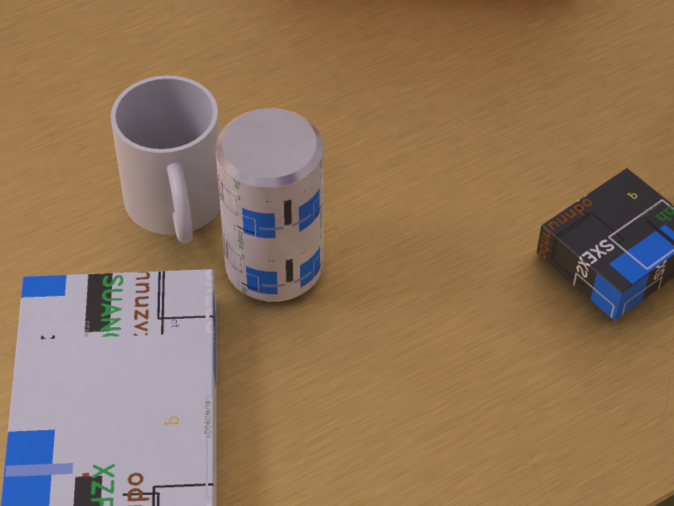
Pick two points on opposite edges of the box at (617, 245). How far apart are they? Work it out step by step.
True span ≈ 7.9 cm
Edge pixels: (582, 197), (651, 292)
Span in pixels = √((651 − 582)² + (292 − 197)²) = 117 px
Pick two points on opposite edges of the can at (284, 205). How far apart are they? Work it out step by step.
True span ≈ 6.4 cm
Edge pixels: (220, 205), (323, 205)
Span in pixels = 323 − 220 = 103 px
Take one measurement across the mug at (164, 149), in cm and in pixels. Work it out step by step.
True span ≈ 10.7 cm
Edge pixels: (164, 76), (166, 233)
Span in pixels = √((166 − 164)² + (233 − 76)²) = 157 px
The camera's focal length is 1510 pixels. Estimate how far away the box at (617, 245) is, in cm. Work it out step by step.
Depth = focal length × true span / span in pixels = 1510 × 7.9 / 117 = 102.0 cm
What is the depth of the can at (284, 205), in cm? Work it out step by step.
Depth = focal length × true span / span in pixels = 1510 × 6.4 / 103 = 93.8 cm
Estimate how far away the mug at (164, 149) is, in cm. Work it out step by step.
Depth = focal length × true span / span in pixels = 1510 × 10.7 / 157 = 102.9 cm
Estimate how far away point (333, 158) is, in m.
1.083
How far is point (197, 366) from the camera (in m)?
0.929
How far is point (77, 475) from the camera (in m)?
0.881
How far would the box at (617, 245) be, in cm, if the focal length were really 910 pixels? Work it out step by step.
Depth = focal length × true span / span in pixels = 910 × 7.9 / 117 = 61.4 cm
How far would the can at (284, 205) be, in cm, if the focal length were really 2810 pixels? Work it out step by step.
Depth = focal length × true span / span in pixels = 2810 × 6.4 / 103 = 174.6 cm
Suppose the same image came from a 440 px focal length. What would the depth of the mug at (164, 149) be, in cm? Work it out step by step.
Depth = focal length × true span / span in pixels = 440 × 10.7 / 157 = 30.0 cm
